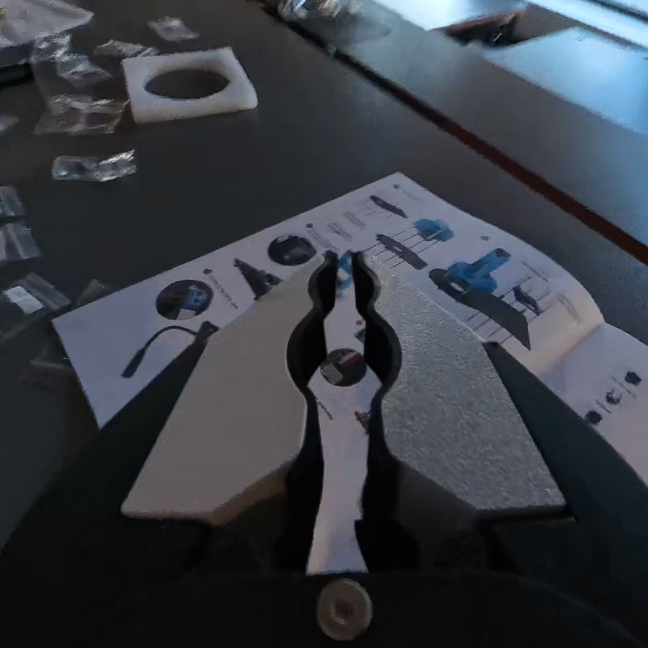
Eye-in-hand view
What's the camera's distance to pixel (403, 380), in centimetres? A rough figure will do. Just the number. 9
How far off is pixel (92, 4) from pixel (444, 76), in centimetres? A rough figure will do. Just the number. 49
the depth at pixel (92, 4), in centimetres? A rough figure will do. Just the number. 61
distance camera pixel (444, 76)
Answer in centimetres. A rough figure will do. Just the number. 51
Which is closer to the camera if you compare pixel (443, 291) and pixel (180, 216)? pixel (443, 291)
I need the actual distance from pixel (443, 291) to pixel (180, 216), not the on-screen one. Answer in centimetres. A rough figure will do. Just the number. 21
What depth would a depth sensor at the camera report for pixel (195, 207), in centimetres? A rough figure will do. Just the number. 35
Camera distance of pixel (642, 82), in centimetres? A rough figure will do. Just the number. 141
